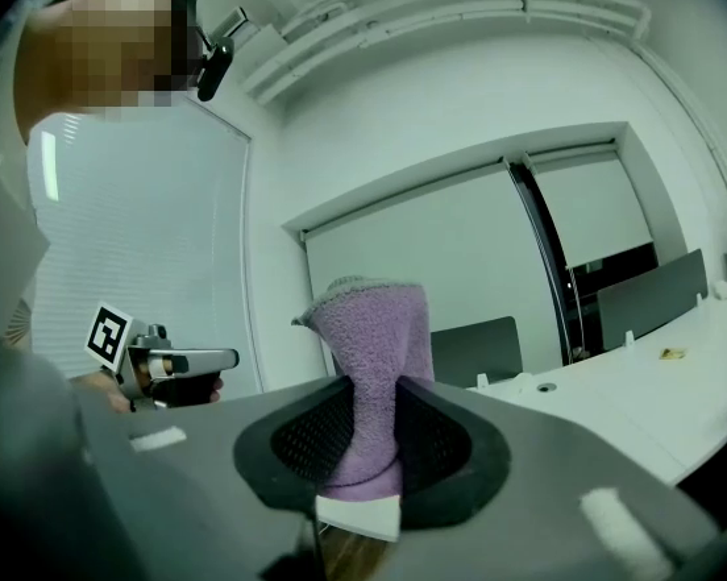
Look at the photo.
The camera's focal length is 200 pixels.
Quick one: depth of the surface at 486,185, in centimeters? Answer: Roughly 83.6 cm from the viewpoint.
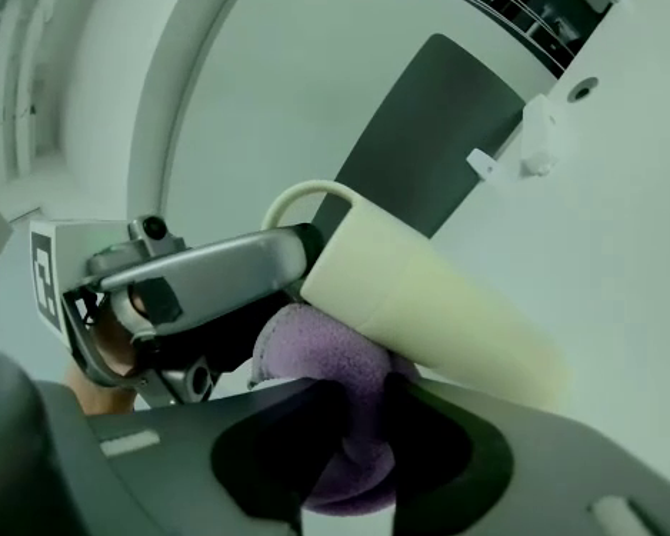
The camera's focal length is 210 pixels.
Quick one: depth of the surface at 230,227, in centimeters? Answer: Roughly 82.9 cm from the viewpoint.
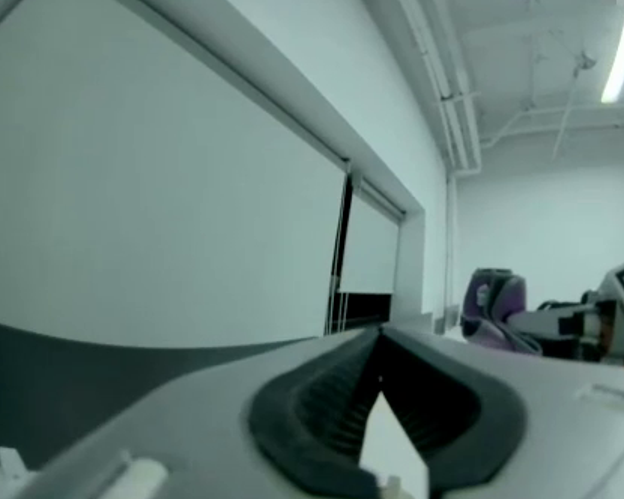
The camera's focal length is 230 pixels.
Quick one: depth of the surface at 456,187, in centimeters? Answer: Roughly 247.4 cm from the viewpoint.
